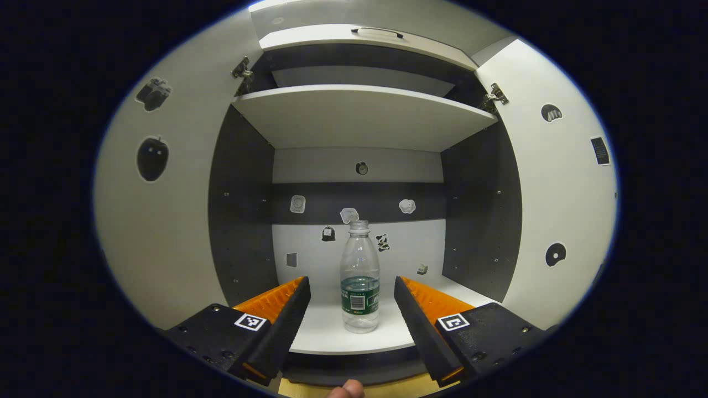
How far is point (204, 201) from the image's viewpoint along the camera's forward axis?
0.148 metres

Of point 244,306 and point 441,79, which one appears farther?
point 441,79

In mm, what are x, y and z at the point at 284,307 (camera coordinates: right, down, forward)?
(-48, 83, 96)

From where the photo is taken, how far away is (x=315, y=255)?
42.5 centimetres

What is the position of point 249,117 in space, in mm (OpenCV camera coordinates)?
(-190, -176, 249)

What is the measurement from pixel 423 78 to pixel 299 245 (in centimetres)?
58.2

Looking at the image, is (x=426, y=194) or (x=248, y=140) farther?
(x=426, y=194)

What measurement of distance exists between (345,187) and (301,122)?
0.689 feet

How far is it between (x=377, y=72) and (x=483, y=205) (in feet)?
1.410

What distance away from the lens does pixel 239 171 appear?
10.13 inches

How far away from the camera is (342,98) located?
0.764 feet

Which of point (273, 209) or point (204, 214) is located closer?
point (204, 214)

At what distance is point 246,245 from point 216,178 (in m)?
0.153

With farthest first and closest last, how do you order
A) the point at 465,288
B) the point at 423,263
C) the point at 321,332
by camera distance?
the point at 423,263, the point at 465,288, the point at 321,332

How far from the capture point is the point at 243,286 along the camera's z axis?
230mm

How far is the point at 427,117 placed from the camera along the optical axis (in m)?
0.282

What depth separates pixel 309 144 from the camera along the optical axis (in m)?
0.429

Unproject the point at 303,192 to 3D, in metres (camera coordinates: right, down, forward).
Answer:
(-0.124, -0.026, 0.430)

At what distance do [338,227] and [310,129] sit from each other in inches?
10.67

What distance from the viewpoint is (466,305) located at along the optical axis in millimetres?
79

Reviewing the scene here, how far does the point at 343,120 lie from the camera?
31.0cm

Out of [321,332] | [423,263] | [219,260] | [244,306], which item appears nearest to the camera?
[244,306]

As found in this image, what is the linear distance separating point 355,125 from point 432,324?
36.9 centimetres
